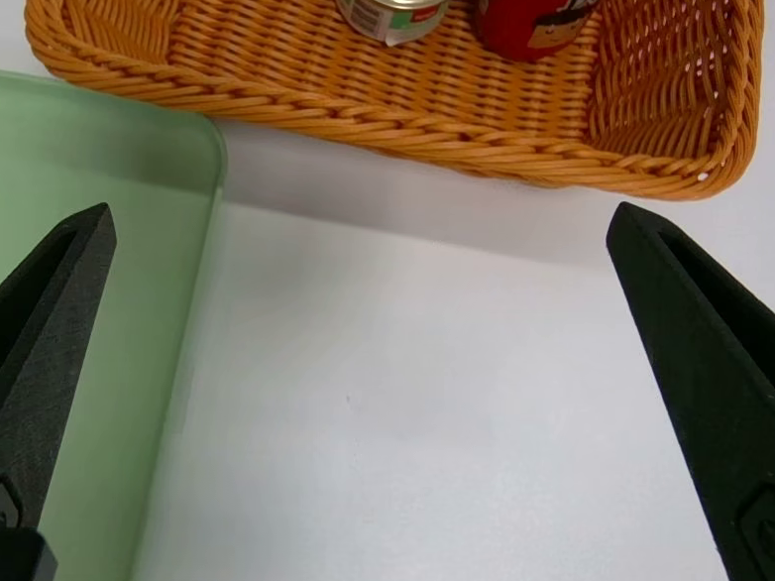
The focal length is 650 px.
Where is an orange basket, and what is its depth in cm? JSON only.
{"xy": [185, 21], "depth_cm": 34.0}
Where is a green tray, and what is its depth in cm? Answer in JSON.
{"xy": [32, 147], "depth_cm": 33.1}
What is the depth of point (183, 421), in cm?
29.9
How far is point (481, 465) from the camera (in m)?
0.298
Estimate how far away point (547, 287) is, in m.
0.323
